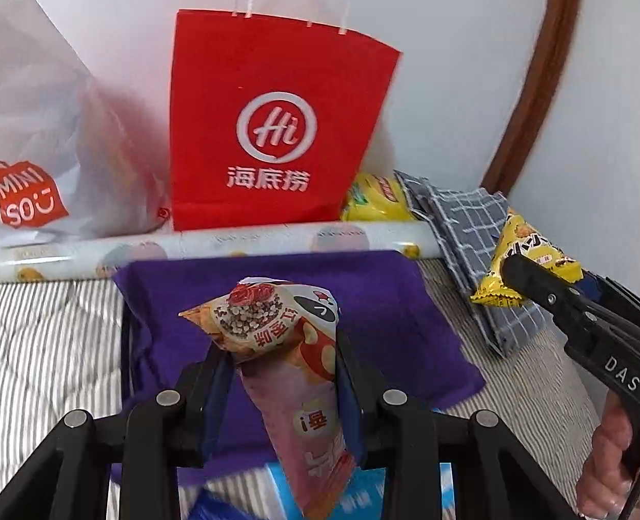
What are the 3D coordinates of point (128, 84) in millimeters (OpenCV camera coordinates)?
(-236, -228, 302)

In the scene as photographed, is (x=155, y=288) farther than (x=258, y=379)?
Yes

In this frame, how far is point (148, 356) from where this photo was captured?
24.2cm

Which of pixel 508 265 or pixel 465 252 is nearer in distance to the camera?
pixel 508 265

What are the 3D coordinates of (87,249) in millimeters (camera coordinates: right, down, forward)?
(-241, -11, 265)

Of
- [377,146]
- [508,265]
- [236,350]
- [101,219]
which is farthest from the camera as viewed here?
[377,146]

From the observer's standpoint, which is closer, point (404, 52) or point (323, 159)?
point (323, 159)

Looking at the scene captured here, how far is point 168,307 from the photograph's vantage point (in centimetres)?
29.0

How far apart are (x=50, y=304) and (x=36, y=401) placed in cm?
11.4

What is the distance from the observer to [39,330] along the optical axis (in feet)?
0.727

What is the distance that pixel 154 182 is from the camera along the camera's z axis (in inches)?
14.29

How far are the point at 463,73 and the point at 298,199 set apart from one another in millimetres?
407

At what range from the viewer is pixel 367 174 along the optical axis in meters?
0.509

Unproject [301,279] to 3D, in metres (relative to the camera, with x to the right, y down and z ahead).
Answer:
(-0.021, 0.022, 0.363)

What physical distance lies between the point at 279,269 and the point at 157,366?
168 millimetres

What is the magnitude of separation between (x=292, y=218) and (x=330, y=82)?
0.180m

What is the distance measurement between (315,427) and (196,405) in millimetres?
41

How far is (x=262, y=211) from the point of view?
15.03 inches

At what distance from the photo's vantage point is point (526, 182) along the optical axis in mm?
603

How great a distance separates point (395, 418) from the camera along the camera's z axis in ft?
0.232

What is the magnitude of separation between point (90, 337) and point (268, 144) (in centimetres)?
27.6

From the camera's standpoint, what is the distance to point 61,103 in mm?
175

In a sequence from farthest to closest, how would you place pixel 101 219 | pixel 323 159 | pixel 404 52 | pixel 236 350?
pixel 404 52 → pixel 323 159 → pixel 101 219 → pixel 236 350
